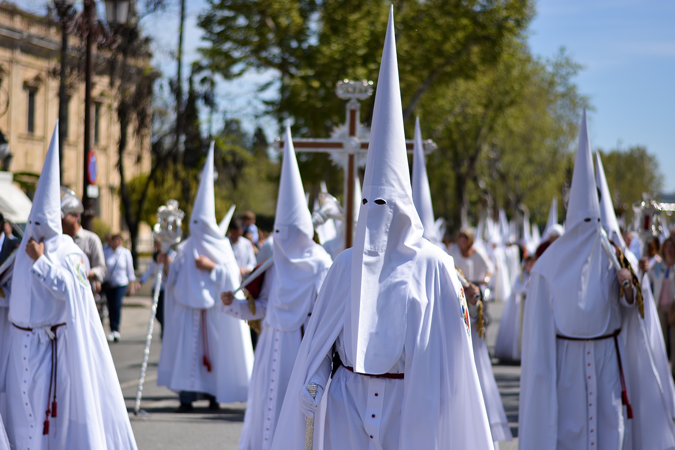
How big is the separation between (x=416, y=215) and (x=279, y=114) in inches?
1712

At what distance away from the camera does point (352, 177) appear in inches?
721

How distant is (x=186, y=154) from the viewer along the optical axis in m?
46.9

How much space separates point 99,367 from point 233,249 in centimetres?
1439

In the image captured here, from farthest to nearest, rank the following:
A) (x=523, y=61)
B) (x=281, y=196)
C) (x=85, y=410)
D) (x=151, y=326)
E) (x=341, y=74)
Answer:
(x=523, y=61), (x=341, y=74), (x=151, y=326), (x=281, y=196), (x=85, y=410)

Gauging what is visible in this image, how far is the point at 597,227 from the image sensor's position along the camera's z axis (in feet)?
44.4

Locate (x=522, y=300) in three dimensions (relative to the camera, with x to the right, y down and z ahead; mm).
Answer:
(2826, 1160, 27250)

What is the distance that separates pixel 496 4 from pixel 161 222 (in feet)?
110

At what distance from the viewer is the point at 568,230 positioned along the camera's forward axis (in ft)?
44.6

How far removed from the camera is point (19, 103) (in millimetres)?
75937

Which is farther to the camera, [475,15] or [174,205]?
[475,15]

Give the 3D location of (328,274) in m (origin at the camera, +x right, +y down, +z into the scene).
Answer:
(-0.05, 0.26, 9.19)

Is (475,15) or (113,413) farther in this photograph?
(475,15)

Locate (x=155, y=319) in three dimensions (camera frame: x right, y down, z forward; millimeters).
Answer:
(-3661, 1909, 35875)

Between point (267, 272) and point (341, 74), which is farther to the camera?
point (341, 74)

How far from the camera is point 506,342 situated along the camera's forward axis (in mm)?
28000

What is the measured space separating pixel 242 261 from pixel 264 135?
25.3m

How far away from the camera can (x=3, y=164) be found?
4184 centimetres

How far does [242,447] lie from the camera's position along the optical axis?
47.0ft

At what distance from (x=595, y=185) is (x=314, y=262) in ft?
8.39

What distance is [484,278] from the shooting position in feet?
80.0

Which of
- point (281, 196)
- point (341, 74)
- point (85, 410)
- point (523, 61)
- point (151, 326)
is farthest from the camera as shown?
point (523, 61)

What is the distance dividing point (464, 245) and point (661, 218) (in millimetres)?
3578
